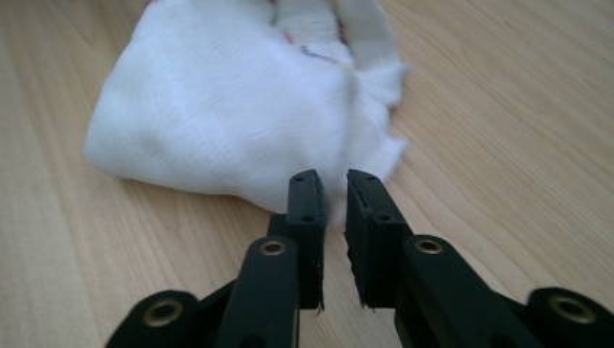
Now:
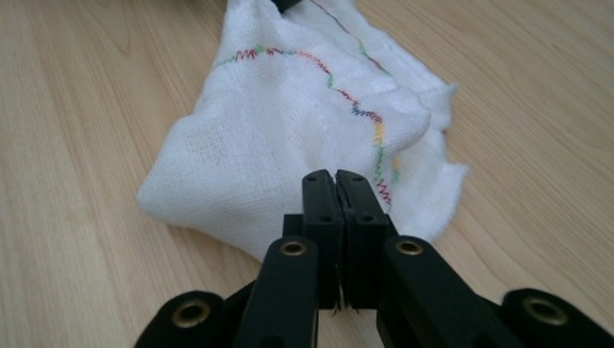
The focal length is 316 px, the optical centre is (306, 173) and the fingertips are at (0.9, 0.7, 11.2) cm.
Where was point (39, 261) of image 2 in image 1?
[5, 227]
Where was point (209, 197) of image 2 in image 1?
[153, 152]
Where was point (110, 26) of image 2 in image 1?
[76, 17]
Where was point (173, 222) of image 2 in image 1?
[122, 175]
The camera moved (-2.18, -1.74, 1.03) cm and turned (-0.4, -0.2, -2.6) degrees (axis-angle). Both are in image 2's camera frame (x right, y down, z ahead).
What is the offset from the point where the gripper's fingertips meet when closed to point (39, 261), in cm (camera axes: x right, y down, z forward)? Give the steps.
Match in image 1: (5, 227)
Lens distortion: small
With the camera's turn undone = (5, 227) rotated by (0.4, 0.2, 2.6) degrees = (5, 211)
Parallax in y = 211 - 261 = -50 px
Pixels from centre = 211 - 173 = 38 px
Depth = (focal length * move down - pixels from centre * move ahead) / parallax = (316 * (-1.74) - 38 * 1.03) / (-50) = (-549.84 - 39.14) / (-50) = -588.98 / (-50) = 11.8 cm
Right of the camera = (x - centre x) * depth / focal length = (39 - 306) * 11.8 / 316 = -10.0 cm
Down from the camera = (y - centre y) * depth / focal length = (261 - 173) * 11.8 / 316 = 3.3 cm
From the fingertips = (right, down, depth) - fingertips = (-10.0, 3.3, 11.8) - (0.9, 0.7, 11.2) = (-10.9, 2.6, 0.6) cm
Would closing now pinch that exact spot? no
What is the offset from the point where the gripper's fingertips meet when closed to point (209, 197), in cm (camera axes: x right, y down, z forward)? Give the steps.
Match in image 1: (153, 152)
Lens distortion: small
With the camera's turn undone = (153, 152) rotated by (0.4, 0.2, 2.6) degrees = (155, 143)
Parallax in x = 155 - 209 = -54 px
Pixels from centre = 155 - 306 = -151 px
Depth = (focal length * move right - pixels from centre * move ahead) / parallax = (316 * (-2.18) - (-151) * 1.03) / (-54) = (-688.88 - (-155.53)) / (-54) = -533.35 / (-54) = 9.9 cm
Right of the camera = (x - centre x) * depth / focal length = (209 - 306) * 9.9 / 316 = -3.0 cm
Down from the camera = (y - centre y) * depth / focal length = (197 - 173) * 9.9 / 316 = 0.8 cm
From the fingertips = (right, down, depth) - fingertips = (-3.0, 0.8, 9.9) - (0.9, 0.7, 11.2) = (-3.9, 0.1, -1.3) cm
Would closing now pinch that exact spot? maybe
